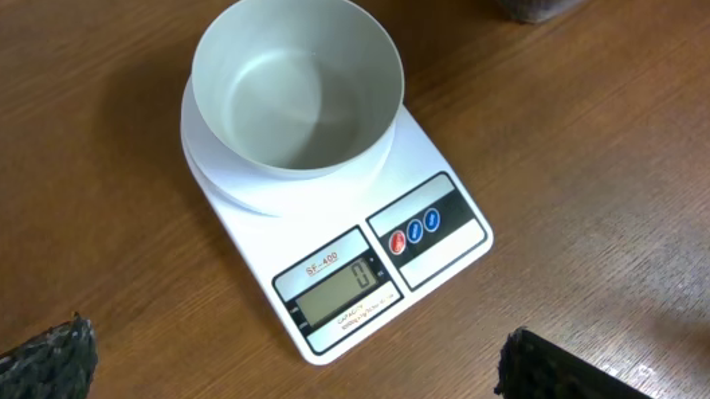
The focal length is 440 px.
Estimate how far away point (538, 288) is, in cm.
30.3
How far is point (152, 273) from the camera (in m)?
0.290
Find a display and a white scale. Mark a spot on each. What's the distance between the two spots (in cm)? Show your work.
Display: pixel (348, 284), depth ≈ 27.8 cm
White scale: pixel (356, 237), depth ≈ 28.4 cm
Offset in the image plane ≈ 3.0 cm
Depth offset = 28.4 − 27.8 = 0.6 cm
Total distance = √(offset in the image plane² + depth offset²) = √(3.0² + 0.6²) = 3.1 cm
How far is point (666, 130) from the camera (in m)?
0.349
